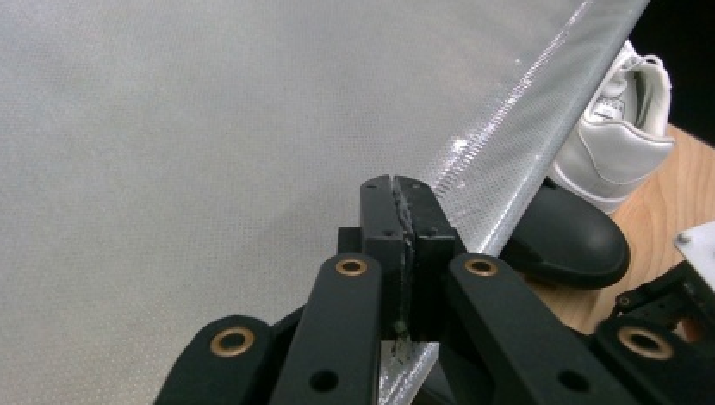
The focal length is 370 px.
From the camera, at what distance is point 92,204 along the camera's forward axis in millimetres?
137

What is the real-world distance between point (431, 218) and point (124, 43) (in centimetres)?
16.9

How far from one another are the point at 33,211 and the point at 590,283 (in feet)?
1.102

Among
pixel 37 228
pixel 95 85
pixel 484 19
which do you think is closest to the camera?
pixel 37 228

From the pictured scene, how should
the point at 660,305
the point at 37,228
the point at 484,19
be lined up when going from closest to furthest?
the point at 37,228
the point at 484,19
the point at 660,305

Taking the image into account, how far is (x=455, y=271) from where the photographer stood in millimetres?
73

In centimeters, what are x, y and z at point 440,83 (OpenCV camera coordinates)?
(3.9, -5.7, 17.7)

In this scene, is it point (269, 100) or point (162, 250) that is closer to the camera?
point (162, 250)

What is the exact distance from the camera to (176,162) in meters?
0.149

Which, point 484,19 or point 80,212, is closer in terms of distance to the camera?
point 80,212

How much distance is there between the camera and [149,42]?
0.567 feet

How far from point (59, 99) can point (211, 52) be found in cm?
6.6

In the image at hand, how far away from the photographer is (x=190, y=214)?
0.461 feet

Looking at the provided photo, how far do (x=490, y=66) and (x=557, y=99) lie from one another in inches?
1.69

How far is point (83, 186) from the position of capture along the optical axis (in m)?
0.140

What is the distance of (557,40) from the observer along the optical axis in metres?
0.185

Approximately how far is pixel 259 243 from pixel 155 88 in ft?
0.301

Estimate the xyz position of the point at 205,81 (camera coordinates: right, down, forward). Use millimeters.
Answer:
(-69, -55, 167)

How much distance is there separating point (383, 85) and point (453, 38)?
49 millimetres

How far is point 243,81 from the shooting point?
17.0 centimetres

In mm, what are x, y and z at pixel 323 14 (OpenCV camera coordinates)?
(-18, -98, 194)

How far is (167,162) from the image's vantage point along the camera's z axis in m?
0.148

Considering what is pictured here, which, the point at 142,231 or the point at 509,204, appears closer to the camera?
the point at 509,204
